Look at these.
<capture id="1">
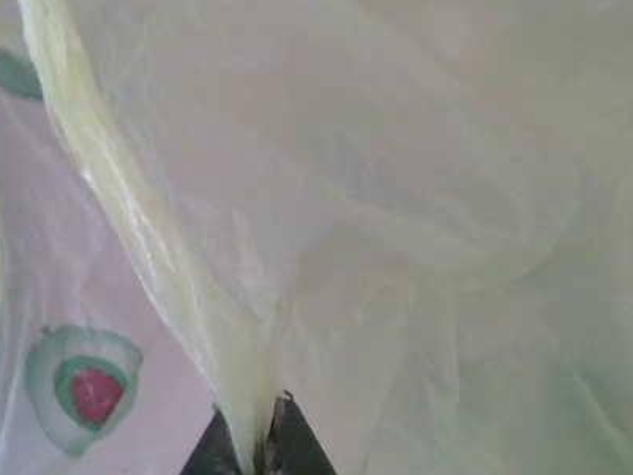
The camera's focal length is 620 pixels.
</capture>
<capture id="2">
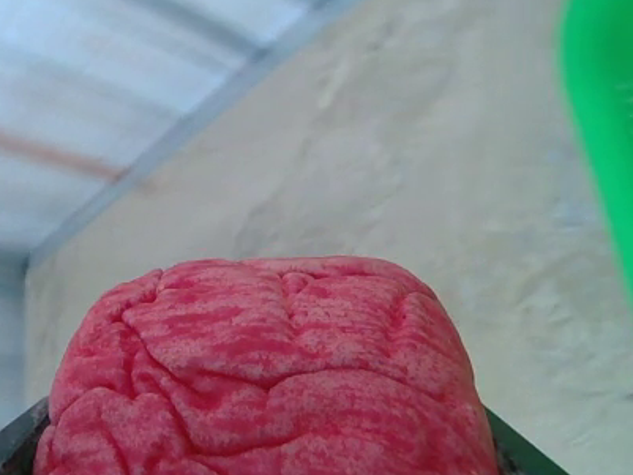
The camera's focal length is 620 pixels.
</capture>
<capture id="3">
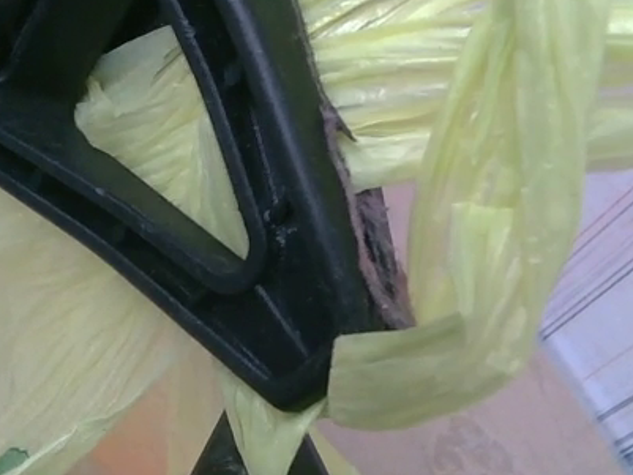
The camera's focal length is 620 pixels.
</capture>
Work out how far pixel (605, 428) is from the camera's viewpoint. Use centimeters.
Approximately 59.3 cm.
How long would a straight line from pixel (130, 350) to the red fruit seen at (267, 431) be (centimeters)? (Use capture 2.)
Approximately 2.4 cm.
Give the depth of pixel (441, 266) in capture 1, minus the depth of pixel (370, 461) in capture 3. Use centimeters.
-9.9 cm.
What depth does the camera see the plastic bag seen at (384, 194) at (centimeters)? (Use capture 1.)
Approximately 33.8 cm.
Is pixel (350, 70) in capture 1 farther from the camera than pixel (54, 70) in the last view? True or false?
True.
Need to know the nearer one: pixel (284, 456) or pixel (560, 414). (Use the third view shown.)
Pixel (284, 456).
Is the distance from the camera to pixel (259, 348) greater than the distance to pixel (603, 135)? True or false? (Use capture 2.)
False.
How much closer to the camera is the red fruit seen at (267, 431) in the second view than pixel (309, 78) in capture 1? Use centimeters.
27.8 cm.
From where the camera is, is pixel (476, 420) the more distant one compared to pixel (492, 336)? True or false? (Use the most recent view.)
True.
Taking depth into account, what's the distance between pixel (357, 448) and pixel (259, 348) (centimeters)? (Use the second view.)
Approximately 1.8 cm.
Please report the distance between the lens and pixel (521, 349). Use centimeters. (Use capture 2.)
Approximately 35.9 cm.
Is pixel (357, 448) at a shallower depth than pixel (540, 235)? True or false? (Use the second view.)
True.
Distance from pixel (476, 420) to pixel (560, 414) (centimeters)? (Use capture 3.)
Approximately 9.9 cm.
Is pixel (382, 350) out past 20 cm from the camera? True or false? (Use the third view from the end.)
True.
